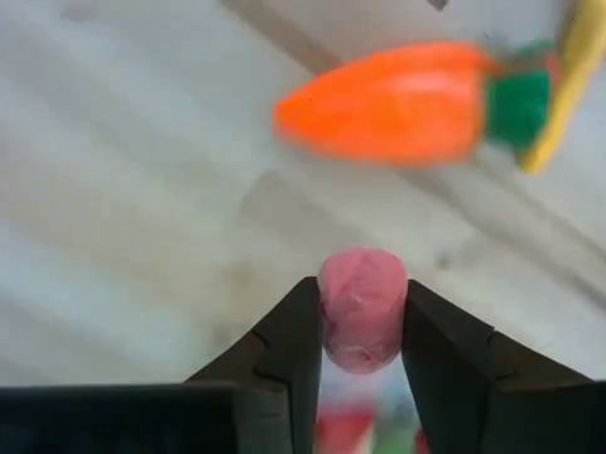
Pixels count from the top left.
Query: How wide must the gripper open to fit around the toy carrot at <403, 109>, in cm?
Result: 4.1 cm
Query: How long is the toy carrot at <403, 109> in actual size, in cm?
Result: 9.7 cm
